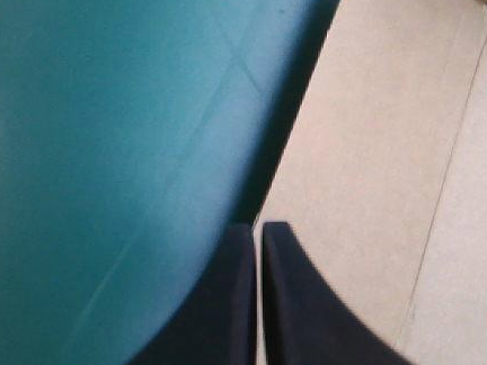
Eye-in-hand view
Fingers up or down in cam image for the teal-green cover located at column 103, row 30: Up.
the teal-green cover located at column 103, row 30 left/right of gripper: Left.
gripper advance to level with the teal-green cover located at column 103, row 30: 16.7 cm.
